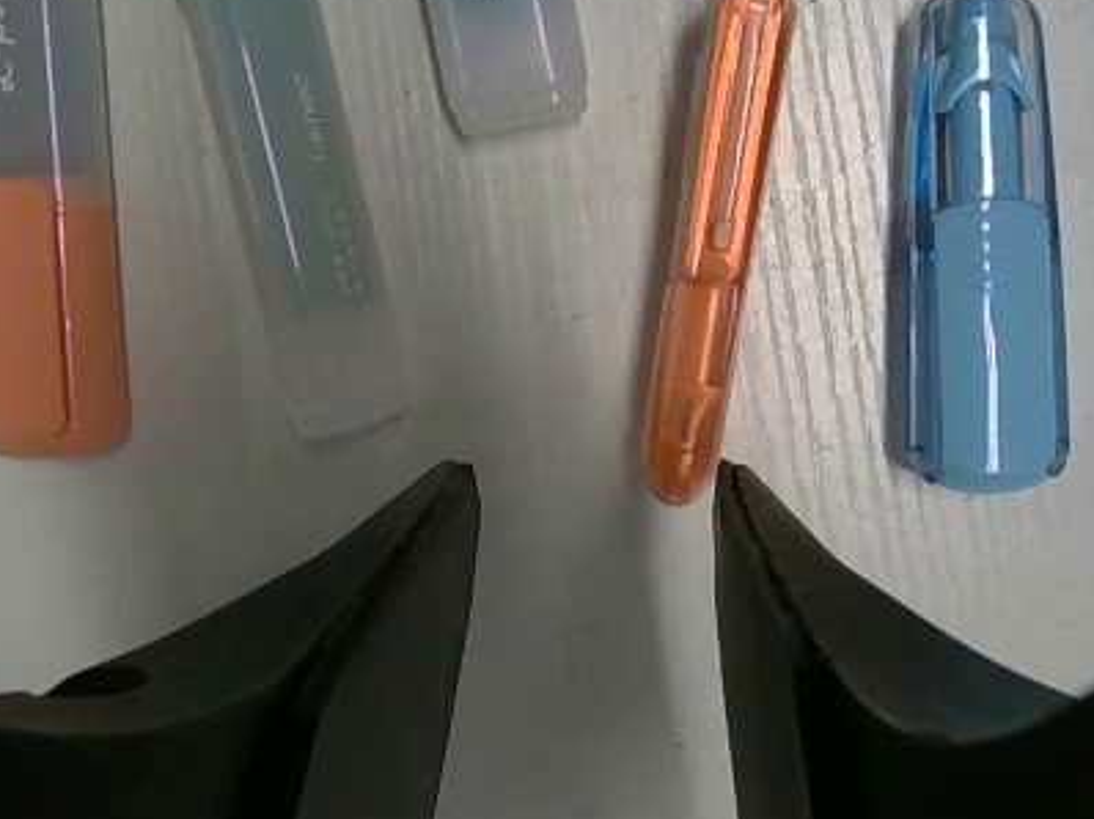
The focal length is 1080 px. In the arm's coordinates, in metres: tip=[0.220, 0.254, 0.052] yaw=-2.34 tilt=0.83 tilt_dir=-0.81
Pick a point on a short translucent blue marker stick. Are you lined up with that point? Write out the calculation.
Short translucent blue marker stick: at (988, 416)
Spot straight below the gripper: (591, 452)
Error right in the picture ≈ 0.064 m
Error up in the picture ≈ 0.008 m
Picture right, in the arm's axes = (cos(yaw), sin(yaw)) = (cos(-2.34), sin(-2.34)) = (-0.696, -0.718)
Picture up, in the arm's axes = (-sin(yaw), cos(yaw)) = (0.718, -0.696)
Move = error right × picture right + error up × picture up = 0.064 × (-0.696, -0.718) + 0.008 × (0.718, -0.696) = (-0.039, -0.052) m
Goal = tip + move = (0.220, 0.254) + (-0.039, -0.052) = (0.181, 0.202) m
Distance to move = √((-0.039)² + (-0.052)²) = 0.065 m
Lined up (within 0.02 m)? 0.065 ≥ 0.02, so no
